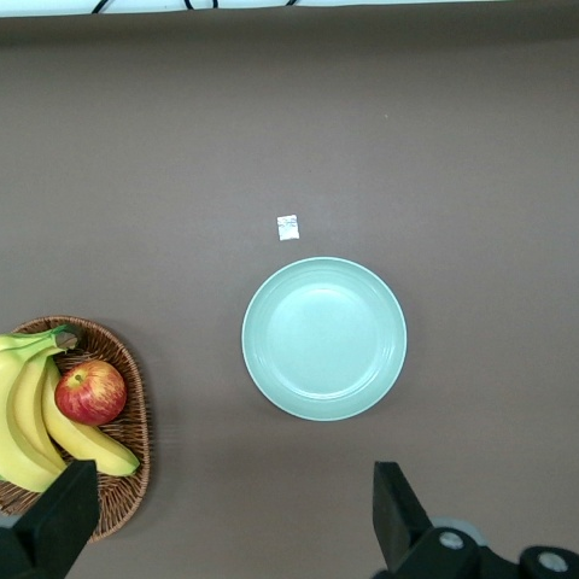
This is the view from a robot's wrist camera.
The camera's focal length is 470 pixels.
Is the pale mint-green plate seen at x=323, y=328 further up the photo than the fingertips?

Yes.

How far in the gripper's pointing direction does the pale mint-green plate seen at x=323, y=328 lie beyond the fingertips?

Roughly 42 centimetres ahead of the tips.

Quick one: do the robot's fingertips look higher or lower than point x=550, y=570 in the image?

In the image, the robot's fingertips appear higher than point x=550, y=570.

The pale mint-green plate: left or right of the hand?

Right for the pale mint-green plate.

